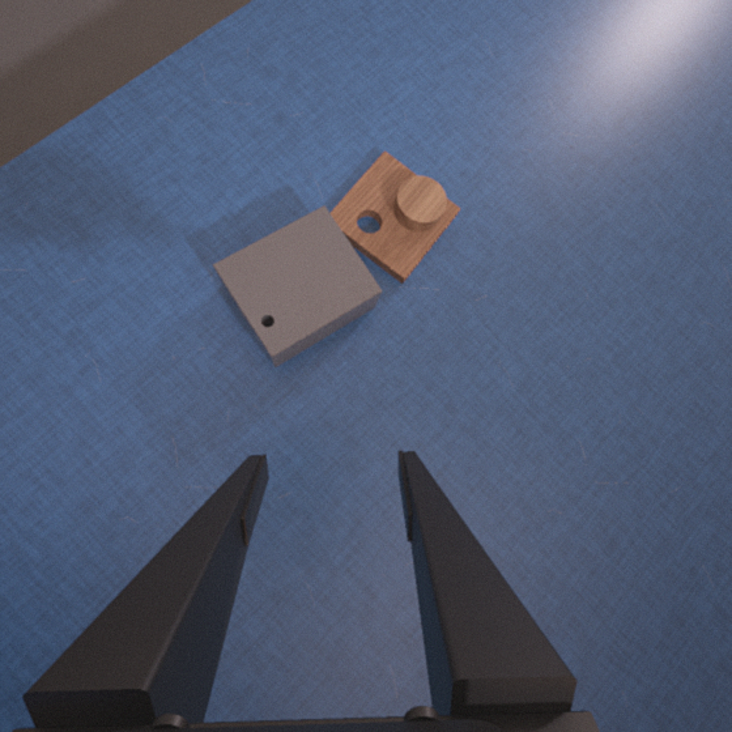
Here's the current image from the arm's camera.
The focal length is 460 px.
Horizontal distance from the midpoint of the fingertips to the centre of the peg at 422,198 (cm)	19
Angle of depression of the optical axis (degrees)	77
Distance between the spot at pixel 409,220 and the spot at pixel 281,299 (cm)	11
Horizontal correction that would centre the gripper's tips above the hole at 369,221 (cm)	17
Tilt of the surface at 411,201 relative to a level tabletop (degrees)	0
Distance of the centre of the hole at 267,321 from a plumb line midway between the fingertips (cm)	9
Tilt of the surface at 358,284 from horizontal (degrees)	0
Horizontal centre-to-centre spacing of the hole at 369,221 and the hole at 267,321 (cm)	11
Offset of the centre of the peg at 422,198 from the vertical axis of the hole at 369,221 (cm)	4
